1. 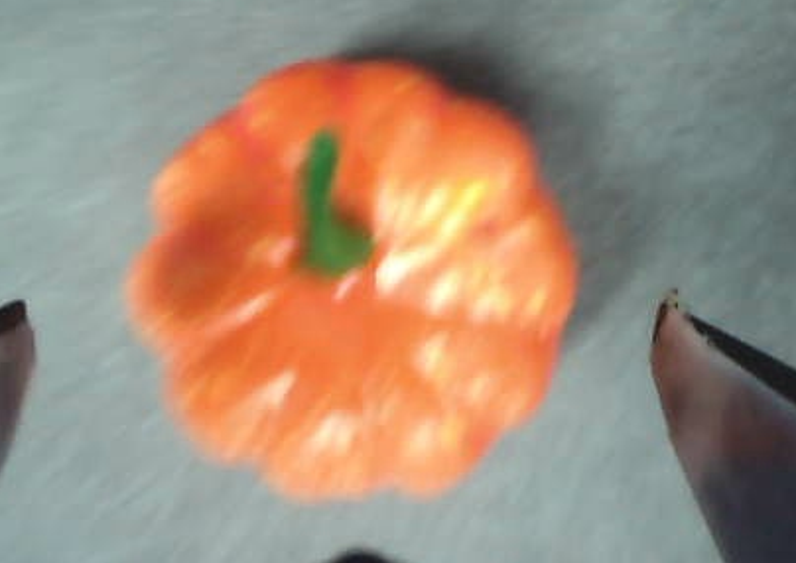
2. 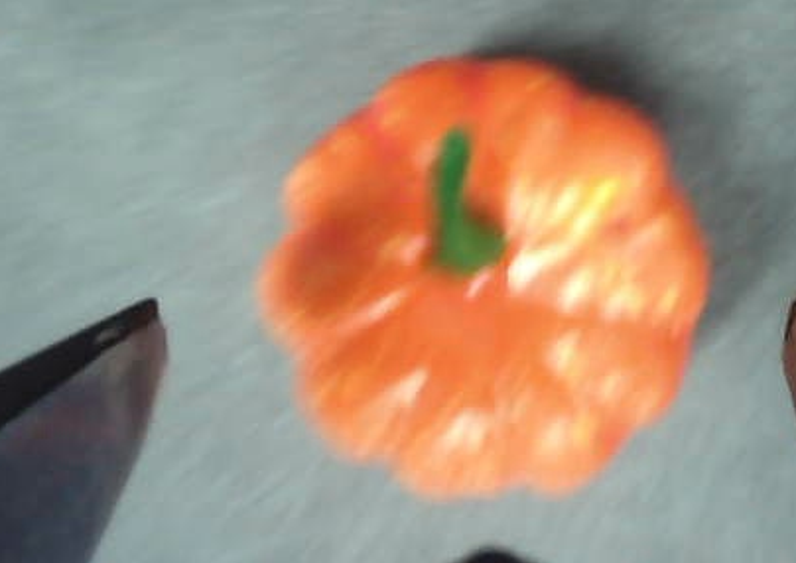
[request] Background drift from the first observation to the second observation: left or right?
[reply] right
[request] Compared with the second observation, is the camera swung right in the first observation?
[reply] yes
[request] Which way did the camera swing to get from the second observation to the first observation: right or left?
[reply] right
